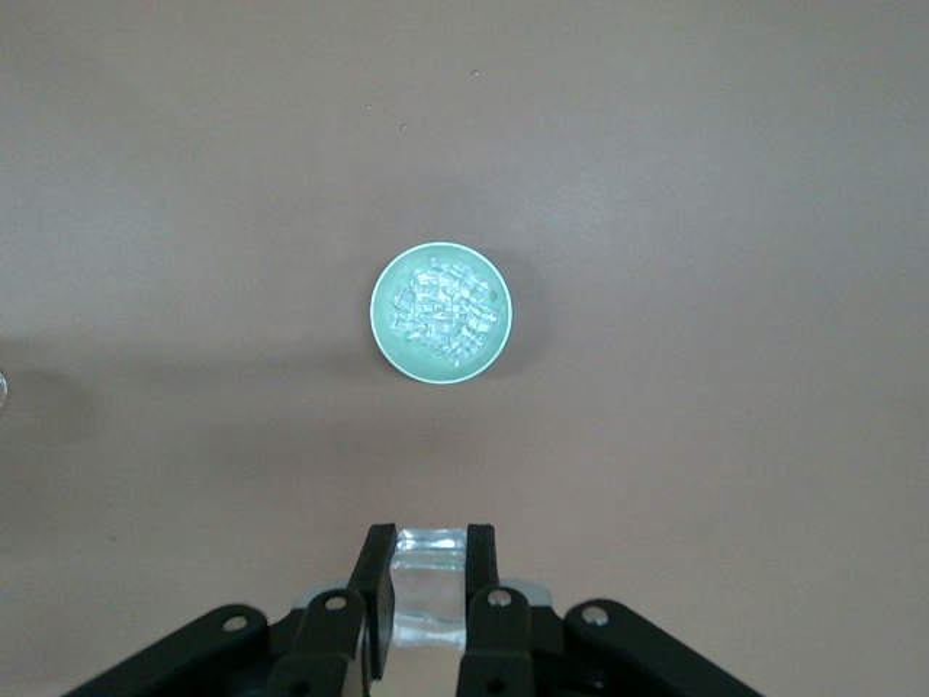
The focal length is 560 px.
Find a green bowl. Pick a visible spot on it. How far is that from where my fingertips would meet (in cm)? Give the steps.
Where the fingertips would meet: at (430, 555), depth ≈ 16.4 cm
Green bowl: at (411, 359), depth ≈ 56.1 cm
Ahead = object depth − fingertip depth = 56.1 − 16.4 = 39.7 cm
Right of the fingertips ≈ -4.5 cm
Down from the fingertips ≈ -5.1 cm
Total distance = √(ahead² + right² + down²) = √(39.7² + (-4.5)² + (-5.1)²) = 40.3 cm
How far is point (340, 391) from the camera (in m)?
0.601
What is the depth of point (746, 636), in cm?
63.1
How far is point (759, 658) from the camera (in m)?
0.635
